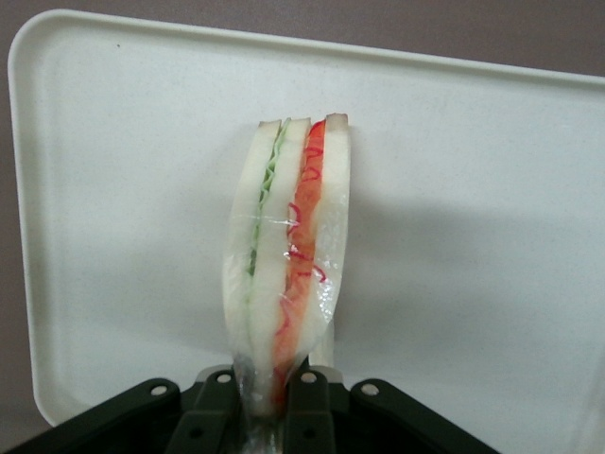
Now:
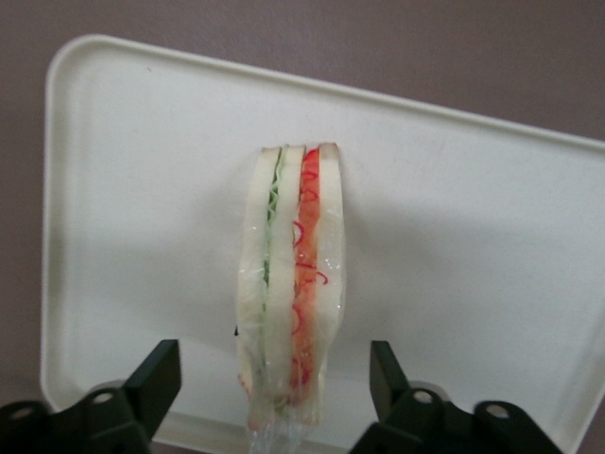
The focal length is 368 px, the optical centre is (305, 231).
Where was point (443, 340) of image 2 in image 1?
[463, 317]
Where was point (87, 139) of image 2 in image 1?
[58, 128]
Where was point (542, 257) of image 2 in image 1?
[566, 218]
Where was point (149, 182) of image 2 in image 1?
[130, 169]
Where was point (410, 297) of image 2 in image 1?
[423, 273]
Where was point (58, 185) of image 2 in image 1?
[32, 181]
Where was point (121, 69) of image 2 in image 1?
[87, 47]
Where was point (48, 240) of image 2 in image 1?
[27, 242]
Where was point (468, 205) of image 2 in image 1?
[479, 166]
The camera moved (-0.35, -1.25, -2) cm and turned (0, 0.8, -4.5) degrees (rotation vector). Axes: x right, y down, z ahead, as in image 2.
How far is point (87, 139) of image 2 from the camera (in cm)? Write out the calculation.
In image 1: (58, 128)
Lens distortion: small
Corrected for the turn = (58, 128) rotated by (0, -0.8, 4.5) degrees = (59, 108)
Shift in y = 108 - 139 = -31 px
Pixels from centre = 108 - 231 = -123 px
Depth = (focal length × move down - pixels from centre × move ahead) / shift = (368 × (-1.25) - (-123) × (-2)) / (-31) = (-460 - 246) / (-31) = -706 / (-31) = 22.8 cm
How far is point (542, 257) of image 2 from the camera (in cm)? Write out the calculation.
In image 1: (566, 218)
Lens distortion: small
Corrected for the turn = (566, 218) rotated by (0, -0.8, 4.5) degrees = (559, 238)
Shift in y = 238 - 257 = -19 px
Pixels from centre = 238 - 231 = 7 px
Depth = (focal length × move down - pixels from centre × move ahead) / shift = (368 × (-1.25) - 7 × (-2)) / (-19) = (-460 - (-14)) / (-19) = -446 / (-19) = 23.5 cm
